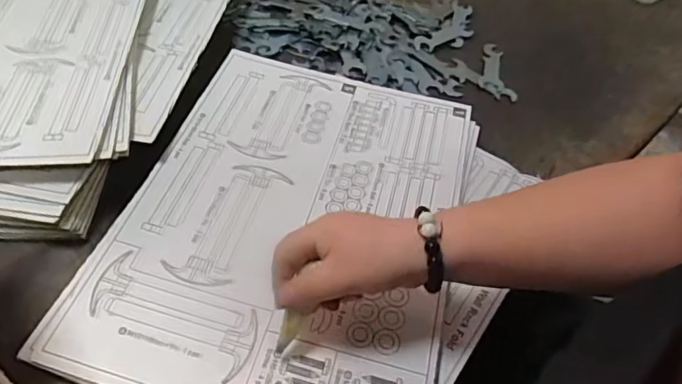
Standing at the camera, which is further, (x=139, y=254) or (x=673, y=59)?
(x=673, y=59)

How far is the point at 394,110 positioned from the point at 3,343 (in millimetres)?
412

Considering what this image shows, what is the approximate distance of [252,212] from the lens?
474 millimetres

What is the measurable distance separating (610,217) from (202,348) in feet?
0.939

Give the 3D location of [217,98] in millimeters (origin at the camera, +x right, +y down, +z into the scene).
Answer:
(-131, -98, 560)

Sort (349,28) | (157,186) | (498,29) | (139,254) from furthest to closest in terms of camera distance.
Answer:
(498,29) > (349,28) > (157,186) > (139,254)

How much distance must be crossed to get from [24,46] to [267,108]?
256 millimetres

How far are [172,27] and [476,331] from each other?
1.480 ft

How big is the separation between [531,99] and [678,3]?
1.187ft

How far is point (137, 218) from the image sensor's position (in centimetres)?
45.4

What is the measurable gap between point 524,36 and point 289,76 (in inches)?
13.39

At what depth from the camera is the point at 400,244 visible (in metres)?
0.347

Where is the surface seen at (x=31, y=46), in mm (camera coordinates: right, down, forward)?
(-317, -149, 536)

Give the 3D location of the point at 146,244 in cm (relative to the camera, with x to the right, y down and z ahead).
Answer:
(-16.1, 4.3, 44.0)

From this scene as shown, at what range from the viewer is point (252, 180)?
0.496 metres

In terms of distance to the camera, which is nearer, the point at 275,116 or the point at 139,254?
the point at 139,254

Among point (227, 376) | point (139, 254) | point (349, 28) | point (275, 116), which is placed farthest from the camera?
point (349, 28)

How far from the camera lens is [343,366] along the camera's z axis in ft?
1.283

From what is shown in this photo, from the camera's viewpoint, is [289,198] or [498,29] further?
[498,29]

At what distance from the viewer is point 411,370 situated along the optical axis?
39.2cm

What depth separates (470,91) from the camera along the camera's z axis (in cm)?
62.7

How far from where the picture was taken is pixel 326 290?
0.352 metres

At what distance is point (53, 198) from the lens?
43.3cm
